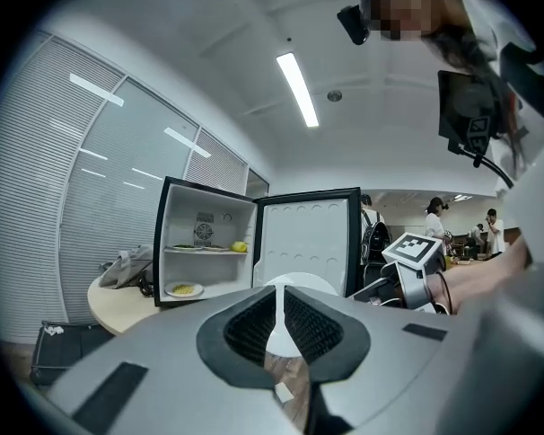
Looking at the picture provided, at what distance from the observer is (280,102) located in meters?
2.098

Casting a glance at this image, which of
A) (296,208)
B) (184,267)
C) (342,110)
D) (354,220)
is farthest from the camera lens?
(342,110)

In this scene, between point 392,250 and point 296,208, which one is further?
point 296,208

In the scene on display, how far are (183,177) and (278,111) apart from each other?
2.231m

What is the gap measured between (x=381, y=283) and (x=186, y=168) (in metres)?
1.876

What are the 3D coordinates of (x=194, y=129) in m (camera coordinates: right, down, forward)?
(-1.041, -1.159, 1.492)

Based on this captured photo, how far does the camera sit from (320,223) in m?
0.447

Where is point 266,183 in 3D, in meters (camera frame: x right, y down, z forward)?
(-0.147, -0.828, 3.271)

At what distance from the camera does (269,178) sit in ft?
10.520

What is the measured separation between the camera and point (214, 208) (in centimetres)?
72.1

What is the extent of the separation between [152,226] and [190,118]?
1406 mm

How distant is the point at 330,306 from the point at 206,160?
2103 millimetres

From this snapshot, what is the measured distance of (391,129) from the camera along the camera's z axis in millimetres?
1957

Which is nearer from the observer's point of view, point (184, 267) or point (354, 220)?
point (354, 220)

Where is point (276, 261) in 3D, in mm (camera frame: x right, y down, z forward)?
(19, 174, 525)

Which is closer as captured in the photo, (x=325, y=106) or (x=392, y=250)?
(x=392, y=250)

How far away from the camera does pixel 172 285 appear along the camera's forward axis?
0.462 m

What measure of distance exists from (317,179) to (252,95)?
2098 mm

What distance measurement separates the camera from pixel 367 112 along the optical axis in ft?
6.211

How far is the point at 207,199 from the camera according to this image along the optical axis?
57.6 centimetres

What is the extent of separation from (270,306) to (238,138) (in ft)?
8.883

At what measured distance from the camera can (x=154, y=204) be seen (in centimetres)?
113.7

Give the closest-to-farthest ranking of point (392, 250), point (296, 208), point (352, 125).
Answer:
point (392, 250)
point (296, 208)
point (352, 125)
